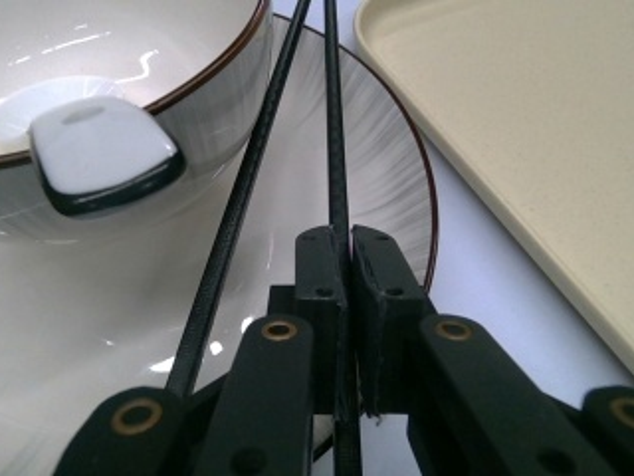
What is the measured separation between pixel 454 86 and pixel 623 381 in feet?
0.417

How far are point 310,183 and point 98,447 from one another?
0.118 metres

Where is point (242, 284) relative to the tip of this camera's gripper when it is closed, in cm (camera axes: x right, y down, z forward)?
(-2.8, 0.7, 2.2)

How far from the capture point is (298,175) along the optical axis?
0.157 meters

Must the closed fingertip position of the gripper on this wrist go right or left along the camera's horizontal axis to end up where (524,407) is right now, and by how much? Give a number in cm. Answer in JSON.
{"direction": "right", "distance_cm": 2.1}

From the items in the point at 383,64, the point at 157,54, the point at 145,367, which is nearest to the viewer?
the point at 145,367

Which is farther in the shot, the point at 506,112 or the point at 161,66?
the point at 506,112

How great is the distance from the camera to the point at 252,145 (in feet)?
0.410

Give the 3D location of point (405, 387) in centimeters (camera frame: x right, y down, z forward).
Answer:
(1.6, 2.7, 7.8)

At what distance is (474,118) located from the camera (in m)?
0.180

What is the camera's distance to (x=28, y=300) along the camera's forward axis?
0.130 metres

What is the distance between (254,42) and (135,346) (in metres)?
0.091

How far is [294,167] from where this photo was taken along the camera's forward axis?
0.159 meters

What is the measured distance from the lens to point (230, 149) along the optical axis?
0.112 metres

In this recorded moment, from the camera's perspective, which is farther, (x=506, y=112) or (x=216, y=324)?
(x=506, y=112)

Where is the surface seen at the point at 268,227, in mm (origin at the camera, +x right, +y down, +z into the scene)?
(-17, -4, 147)

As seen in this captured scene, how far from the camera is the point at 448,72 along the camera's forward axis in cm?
19.3

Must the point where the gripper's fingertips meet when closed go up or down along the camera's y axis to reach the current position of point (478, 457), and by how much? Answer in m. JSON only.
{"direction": "down", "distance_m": 0.019}

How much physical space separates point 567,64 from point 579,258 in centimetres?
10.3

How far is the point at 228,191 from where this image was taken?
15.3 centimetres

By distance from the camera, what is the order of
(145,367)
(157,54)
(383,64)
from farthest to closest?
1. (383,64)
2. (157,54)
3. (145,367)

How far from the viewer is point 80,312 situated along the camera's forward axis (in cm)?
12.9

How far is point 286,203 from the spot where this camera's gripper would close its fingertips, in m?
0.045

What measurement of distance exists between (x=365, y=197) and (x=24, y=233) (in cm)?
9.9

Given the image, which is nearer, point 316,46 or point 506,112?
point 316,46

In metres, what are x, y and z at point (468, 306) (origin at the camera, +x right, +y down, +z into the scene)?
(0.049, 0.022, 0.141)

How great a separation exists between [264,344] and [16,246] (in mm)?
119
